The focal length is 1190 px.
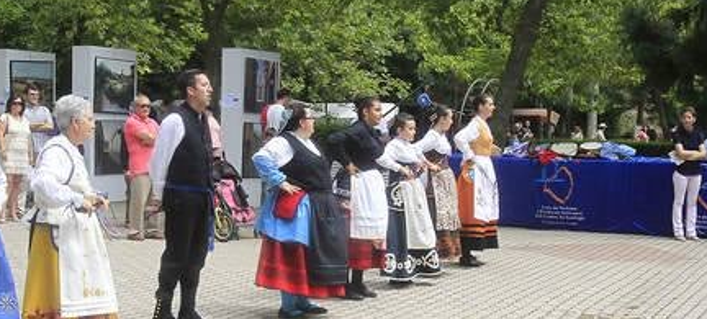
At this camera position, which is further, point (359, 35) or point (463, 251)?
point (359, 35)

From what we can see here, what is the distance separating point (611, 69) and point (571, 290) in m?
30.4

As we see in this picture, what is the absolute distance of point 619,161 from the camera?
16.7 metres

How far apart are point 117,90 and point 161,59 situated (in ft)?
52.5

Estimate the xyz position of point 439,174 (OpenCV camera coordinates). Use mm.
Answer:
(849, 145, 11711)

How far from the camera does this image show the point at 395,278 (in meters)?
10.8

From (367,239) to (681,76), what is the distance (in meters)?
15.3

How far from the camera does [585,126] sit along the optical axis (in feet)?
206

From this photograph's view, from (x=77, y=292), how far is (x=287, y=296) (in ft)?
8.52

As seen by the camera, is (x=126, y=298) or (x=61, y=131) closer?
(x=61, y=131)

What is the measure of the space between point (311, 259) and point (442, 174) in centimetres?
303

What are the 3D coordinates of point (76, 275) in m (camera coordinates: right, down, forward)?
(-1.55, 0.65, 6.83)

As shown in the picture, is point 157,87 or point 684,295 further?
point 157,87

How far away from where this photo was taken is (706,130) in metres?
30.7

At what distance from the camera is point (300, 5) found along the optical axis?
22.8 meters

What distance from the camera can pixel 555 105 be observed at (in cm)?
5371

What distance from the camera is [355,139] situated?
390 inches

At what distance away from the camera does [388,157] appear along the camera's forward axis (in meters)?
10.5

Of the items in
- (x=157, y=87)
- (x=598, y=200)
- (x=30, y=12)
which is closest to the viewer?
(x=598, y=200)

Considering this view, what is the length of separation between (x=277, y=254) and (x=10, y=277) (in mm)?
2866

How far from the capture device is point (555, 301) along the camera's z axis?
397 inches

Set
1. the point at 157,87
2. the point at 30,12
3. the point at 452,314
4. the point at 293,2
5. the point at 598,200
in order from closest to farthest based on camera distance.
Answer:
the point at 452,314
the point at 598,200
the point at 293,2
the point at 30,12
the point at 157,87

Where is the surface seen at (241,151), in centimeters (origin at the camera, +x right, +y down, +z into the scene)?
(-162, -12, 1750)
